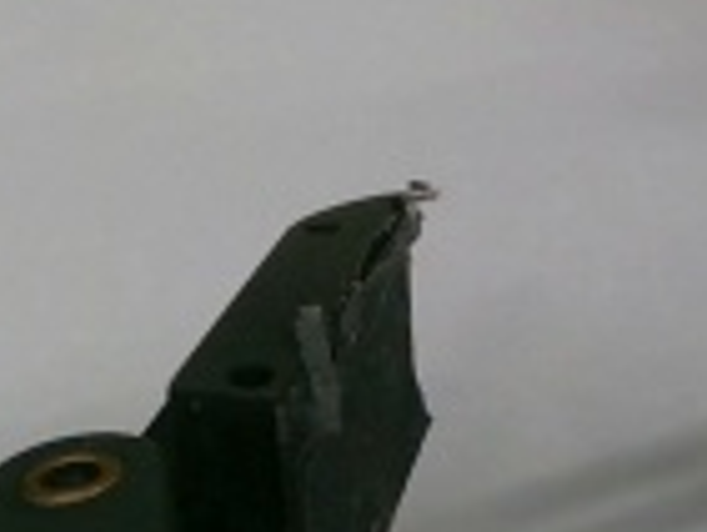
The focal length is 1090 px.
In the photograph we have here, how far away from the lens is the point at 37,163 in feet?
0.631

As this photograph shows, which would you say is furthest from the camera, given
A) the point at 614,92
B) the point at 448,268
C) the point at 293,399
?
the point at 614,92

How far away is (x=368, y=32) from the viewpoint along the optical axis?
0.696 ft

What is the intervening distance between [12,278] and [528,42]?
0.102 meters

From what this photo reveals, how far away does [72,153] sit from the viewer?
194mm

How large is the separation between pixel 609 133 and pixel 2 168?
0.104 m

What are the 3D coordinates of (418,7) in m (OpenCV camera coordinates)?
(0.013, -0.051, 0.217)

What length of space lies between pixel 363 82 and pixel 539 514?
0.088 meters

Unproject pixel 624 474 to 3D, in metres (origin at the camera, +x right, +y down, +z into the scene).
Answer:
(0.041, 0.032, 0.162)

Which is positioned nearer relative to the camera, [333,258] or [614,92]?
[333,258]

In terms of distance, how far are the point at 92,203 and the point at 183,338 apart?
1.18 inches

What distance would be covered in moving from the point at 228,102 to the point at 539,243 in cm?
6.1

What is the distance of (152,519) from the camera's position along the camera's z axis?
68 mm

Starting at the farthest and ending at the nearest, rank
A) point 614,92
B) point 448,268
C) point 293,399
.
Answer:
1. point 614,92
2. point 448,268
3. point 293,399

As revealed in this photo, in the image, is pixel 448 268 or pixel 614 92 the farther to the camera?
pixel 614 92

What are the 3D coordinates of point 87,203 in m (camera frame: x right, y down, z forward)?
(-0.041, -0.010, 0.188)

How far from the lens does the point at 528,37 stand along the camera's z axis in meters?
0.213

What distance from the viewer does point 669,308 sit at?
17.8cm

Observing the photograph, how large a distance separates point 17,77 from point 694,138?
4.77 inches

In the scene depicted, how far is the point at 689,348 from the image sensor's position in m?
0.174

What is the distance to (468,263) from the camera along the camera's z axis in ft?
0.600

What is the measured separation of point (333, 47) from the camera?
20.9 centimetres
